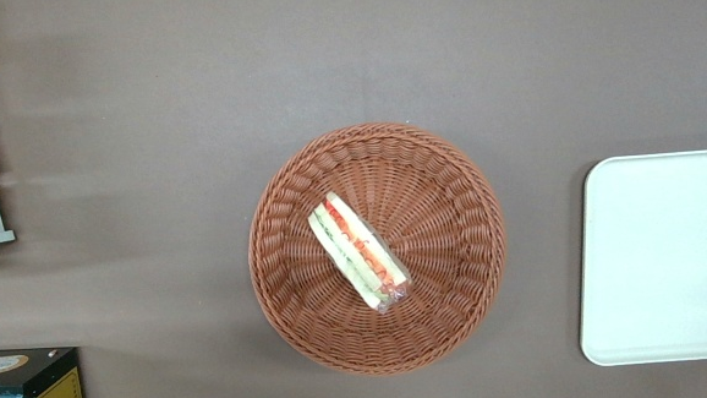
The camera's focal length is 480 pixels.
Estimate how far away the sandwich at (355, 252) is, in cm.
51.8
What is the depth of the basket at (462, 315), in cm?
54.8
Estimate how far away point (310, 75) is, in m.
0.561
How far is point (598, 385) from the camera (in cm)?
62.6
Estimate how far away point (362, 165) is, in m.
0.565
